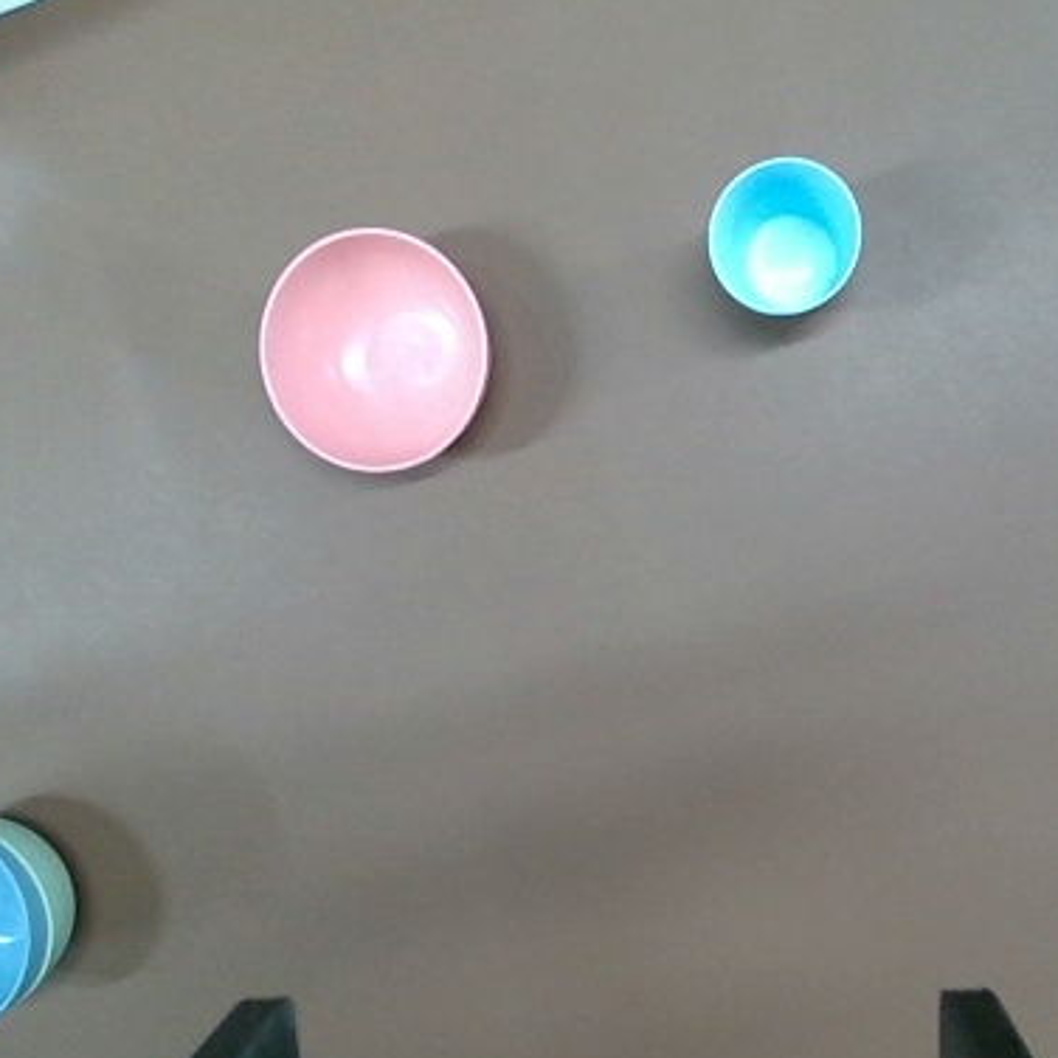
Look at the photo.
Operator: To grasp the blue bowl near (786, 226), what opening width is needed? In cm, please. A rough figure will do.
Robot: 8 cm
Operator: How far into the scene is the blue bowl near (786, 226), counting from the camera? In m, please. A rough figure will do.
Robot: 0.61 m
